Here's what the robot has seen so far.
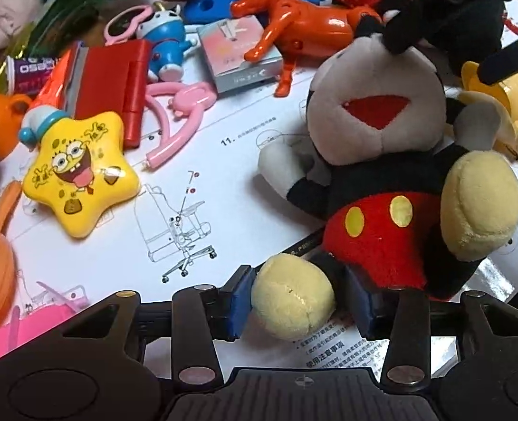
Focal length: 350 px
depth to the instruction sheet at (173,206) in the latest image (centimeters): 25
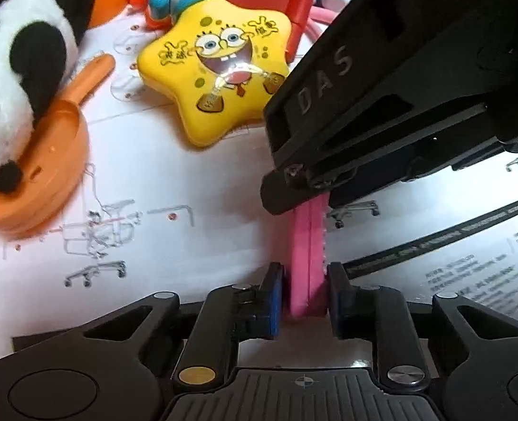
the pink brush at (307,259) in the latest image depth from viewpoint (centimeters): 14
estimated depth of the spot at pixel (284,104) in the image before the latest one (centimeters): 29
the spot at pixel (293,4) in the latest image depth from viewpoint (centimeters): 22
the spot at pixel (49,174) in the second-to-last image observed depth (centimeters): 23
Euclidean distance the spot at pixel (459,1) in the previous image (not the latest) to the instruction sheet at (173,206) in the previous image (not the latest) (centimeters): 22
